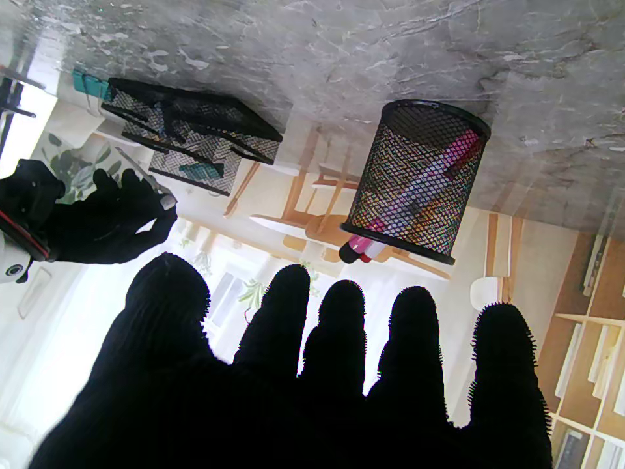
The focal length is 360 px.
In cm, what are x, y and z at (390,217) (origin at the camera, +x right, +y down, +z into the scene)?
(5.5, -1.2, 24.8)

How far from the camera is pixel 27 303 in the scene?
0.969m

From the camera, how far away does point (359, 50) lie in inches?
7.90

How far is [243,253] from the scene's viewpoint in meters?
0.722

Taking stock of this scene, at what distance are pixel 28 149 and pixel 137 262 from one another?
21.89 inches

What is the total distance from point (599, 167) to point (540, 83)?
0.389ft

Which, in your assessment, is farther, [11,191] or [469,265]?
[469,265]

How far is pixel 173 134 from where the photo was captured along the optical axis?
0.448m

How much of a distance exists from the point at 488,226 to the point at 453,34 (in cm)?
39.2

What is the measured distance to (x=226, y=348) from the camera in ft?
2.106

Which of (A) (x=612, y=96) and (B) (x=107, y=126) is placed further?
(B) (x=107, y=126)

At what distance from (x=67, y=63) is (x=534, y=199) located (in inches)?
22.93

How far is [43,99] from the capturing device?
3.438ft

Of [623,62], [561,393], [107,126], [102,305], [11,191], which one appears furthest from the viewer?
[107,126]

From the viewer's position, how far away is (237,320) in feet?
2.145

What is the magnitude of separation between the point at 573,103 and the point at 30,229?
16.22 inches

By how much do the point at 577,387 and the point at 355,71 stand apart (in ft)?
1.363

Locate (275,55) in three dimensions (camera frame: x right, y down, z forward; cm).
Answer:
(-2.5, -12.1, 24.3)

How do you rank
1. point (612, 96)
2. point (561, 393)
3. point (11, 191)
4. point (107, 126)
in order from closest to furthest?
point (612, 96) < point (11, 191) < point (561, 393) < point (107, 126)

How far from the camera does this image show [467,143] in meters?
0.241

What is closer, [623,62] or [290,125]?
[623,62]

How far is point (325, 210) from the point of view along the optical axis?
0.652 m

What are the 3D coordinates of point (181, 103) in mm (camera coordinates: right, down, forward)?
(-151, -150, 418)
